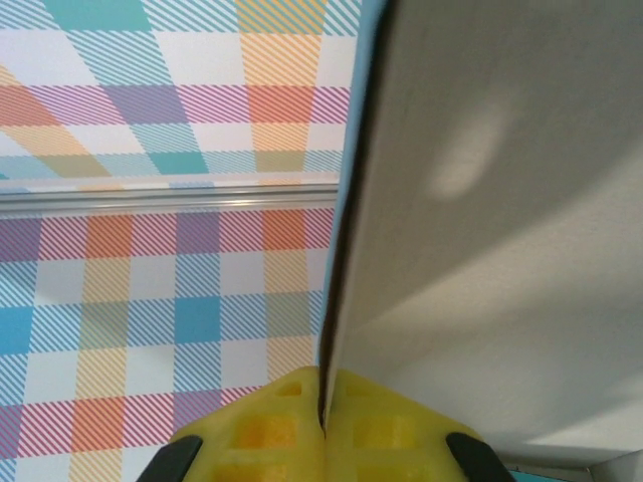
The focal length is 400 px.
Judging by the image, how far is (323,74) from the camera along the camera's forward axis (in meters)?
0.482

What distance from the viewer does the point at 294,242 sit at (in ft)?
2.689

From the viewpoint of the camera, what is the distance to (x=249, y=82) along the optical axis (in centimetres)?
49.0

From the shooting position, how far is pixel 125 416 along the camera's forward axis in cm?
70.8

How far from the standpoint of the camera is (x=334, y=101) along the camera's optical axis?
540 mm

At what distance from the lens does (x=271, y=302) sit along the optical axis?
784 mm

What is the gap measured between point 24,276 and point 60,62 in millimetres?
499

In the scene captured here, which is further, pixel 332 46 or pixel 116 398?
pixel 116 398

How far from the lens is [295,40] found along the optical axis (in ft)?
1.396

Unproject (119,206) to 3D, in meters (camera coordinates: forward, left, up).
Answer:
(0.792, 0.399, 0.073)

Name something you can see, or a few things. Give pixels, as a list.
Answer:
- paper box (502, 201)

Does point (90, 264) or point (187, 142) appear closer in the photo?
point (187, 142)

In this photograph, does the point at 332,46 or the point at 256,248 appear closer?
the point at 332,46

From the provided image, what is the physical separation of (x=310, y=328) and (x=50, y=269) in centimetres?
52.0

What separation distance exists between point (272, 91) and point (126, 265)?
1.580 feet

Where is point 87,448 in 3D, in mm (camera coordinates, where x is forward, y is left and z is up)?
(688, 403, -363)

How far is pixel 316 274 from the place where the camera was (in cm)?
80.6

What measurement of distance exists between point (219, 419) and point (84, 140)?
652 mm
